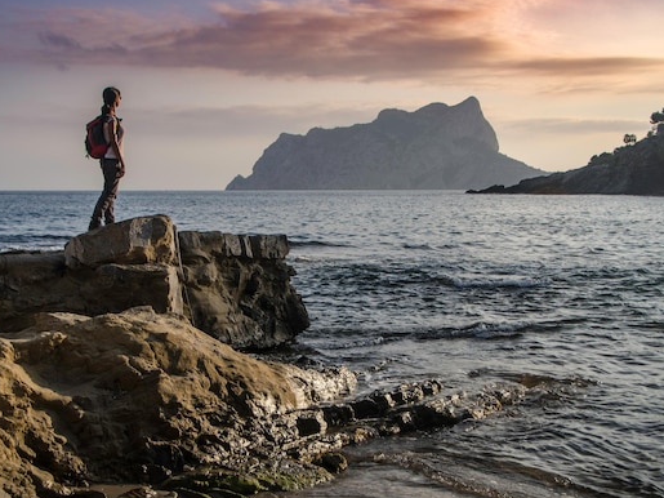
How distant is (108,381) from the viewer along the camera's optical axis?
7282 millimetres

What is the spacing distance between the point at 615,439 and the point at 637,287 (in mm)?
14255

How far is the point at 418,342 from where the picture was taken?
14323mm

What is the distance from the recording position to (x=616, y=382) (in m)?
11.0

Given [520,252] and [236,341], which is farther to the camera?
[520,252]

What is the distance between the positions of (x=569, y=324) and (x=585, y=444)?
26.2ft

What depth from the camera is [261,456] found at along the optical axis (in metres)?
7.54

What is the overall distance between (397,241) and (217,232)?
26.0 metres

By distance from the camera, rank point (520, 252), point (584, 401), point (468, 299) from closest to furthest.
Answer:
point (584, 401) → point (468, 299) → point (520, 252)

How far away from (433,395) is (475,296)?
10469 millimetres

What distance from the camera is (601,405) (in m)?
9.80

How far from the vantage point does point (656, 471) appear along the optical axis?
755 cm

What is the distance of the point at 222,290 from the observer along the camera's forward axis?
546 inches

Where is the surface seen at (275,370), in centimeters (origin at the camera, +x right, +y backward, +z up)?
(-72, -930, -156)

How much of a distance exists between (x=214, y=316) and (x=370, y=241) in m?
27.1

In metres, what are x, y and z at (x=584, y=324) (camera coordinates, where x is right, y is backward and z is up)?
(5.52, -15.93, -1.65)

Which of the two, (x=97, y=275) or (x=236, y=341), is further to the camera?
(x=236, y=341)

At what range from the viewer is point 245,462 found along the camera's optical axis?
7.34m

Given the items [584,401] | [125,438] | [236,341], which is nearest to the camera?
[125,438]

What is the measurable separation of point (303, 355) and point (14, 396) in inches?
284

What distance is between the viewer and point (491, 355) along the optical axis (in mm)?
13037

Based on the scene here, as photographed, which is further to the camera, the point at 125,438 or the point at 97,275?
the point at 97,275

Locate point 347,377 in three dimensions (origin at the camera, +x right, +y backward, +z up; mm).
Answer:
(226, -10631, -1874)
